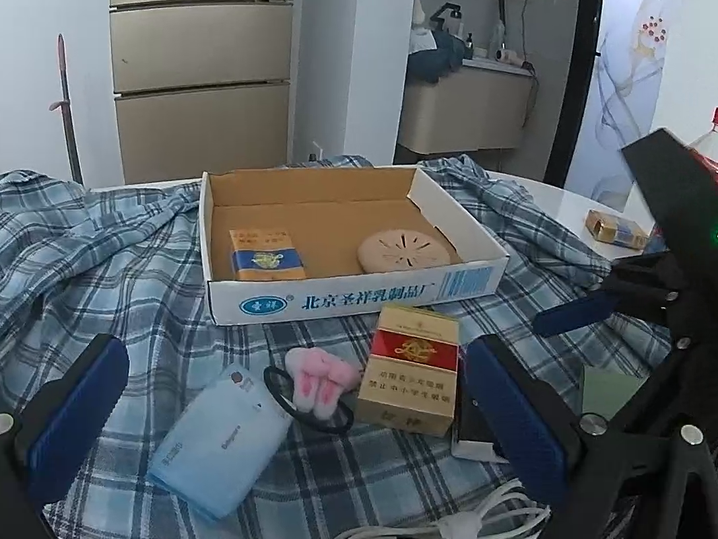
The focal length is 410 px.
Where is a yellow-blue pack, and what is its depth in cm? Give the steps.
Pixel: (266, 254)
Opposite edges: (231, 255), (299, 255)
Apparent span = 299 - 231 = 68 px
Physical span ≈ 5.4 cm
Depth = focal length · physical span / apparent span = 410 · 5.4 / 68 = 32.6 cm
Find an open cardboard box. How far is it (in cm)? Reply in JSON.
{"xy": [431, 296], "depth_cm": 30.2}
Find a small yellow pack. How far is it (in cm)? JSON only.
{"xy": [616, 230], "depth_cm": 40.6}
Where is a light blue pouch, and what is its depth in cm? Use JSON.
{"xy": [223, 448], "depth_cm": 16.5}
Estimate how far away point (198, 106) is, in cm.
112.6
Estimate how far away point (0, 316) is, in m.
0.228
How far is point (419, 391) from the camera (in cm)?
20.8
